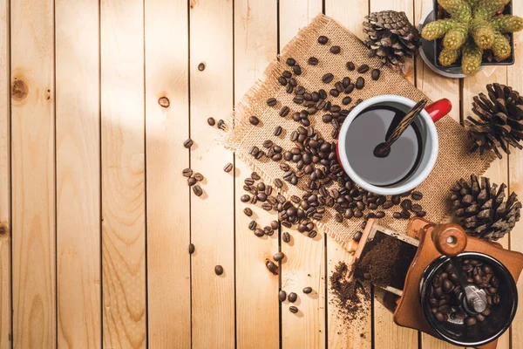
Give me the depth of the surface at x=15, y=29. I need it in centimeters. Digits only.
60.5
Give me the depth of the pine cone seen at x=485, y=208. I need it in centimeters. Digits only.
56.1
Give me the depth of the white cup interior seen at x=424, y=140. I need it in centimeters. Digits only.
54.5
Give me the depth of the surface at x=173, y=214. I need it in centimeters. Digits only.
60.1
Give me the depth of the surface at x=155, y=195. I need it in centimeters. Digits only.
60.2
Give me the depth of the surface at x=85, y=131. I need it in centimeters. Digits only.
60.5
